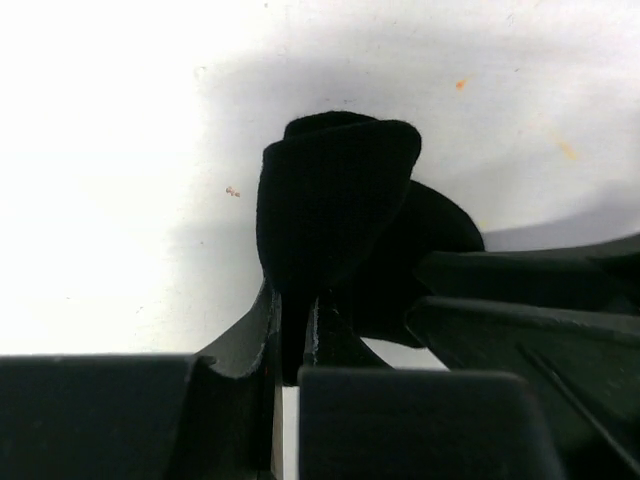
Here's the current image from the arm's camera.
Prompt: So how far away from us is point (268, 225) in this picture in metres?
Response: 0.131 m.

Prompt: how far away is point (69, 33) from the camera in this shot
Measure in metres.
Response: 0.129 m.

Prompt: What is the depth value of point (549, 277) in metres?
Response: 0.154 m.

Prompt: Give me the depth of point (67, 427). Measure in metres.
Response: 0.031 m.

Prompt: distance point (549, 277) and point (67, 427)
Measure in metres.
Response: 0.166 m.

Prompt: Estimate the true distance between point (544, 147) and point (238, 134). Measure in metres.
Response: 0.145 m.

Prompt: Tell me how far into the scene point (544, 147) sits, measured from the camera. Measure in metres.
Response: 0.188 m.

